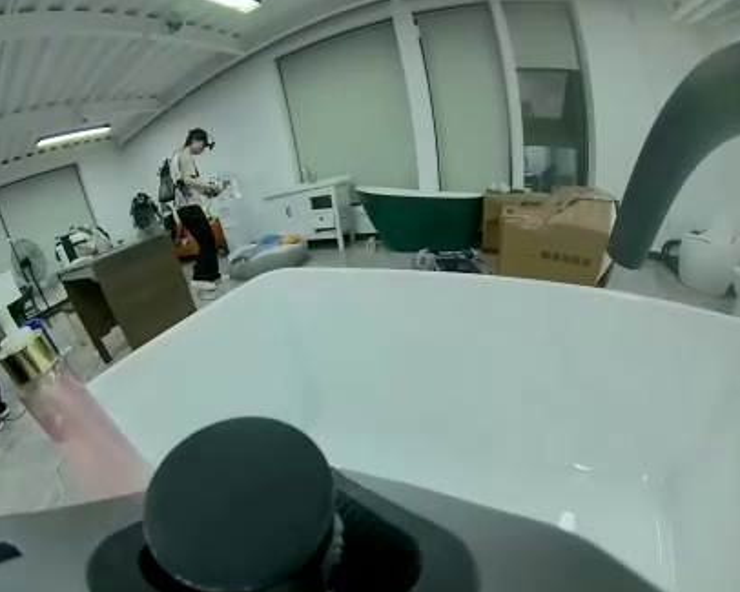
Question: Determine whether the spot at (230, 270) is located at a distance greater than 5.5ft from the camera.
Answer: Yes

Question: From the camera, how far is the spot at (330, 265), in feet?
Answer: About 9.1ft.

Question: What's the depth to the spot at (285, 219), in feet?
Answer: Its depth is about 10.9ft.

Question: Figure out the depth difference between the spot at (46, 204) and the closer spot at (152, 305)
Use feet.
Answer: I'd say 5.3ft.

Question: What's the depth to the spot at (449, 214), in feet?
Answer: Somewhere near 8.8ft.

